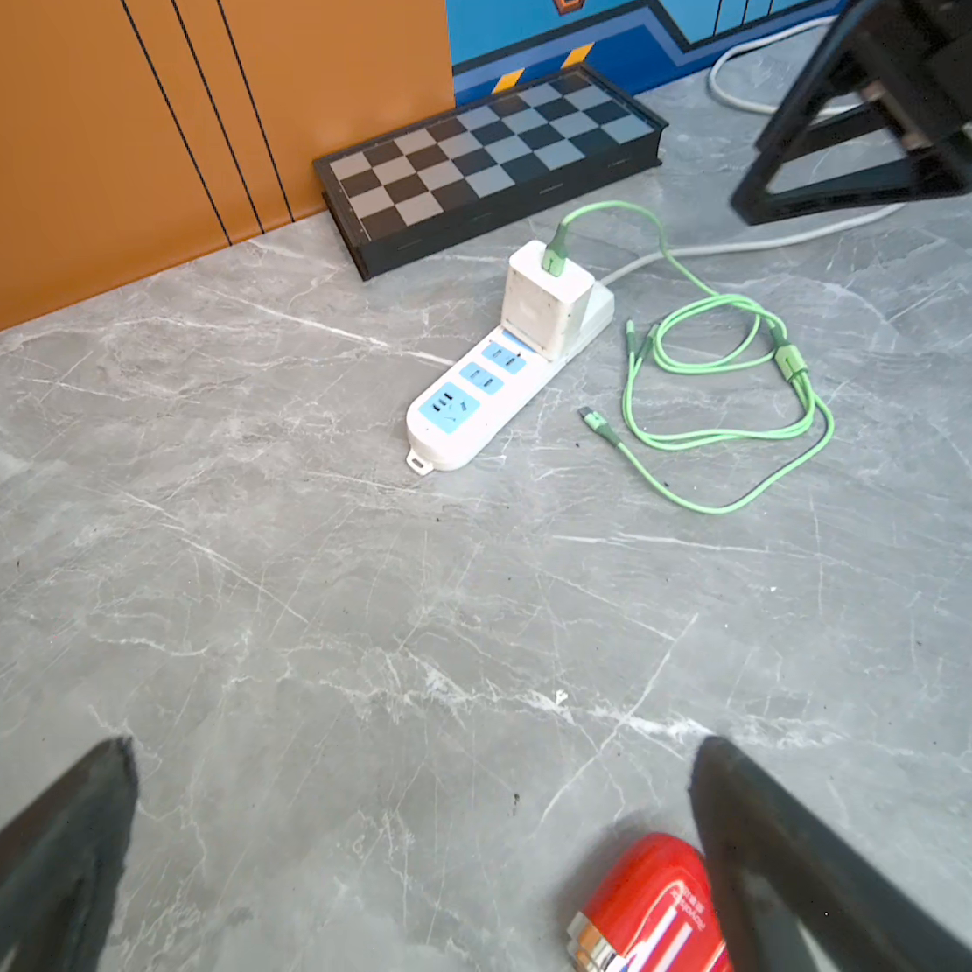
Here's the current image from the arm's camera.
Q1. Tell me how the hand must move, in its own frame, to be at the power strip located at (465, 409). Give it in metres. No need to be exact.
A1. 0.03 meters to the right, 0.08 meters down, 0.31 meters forward

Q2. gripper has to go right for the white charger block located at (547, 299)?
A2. yes

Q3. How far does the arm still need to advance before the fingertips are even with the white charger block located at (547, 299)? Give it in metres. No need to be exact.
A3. 0.32 meters

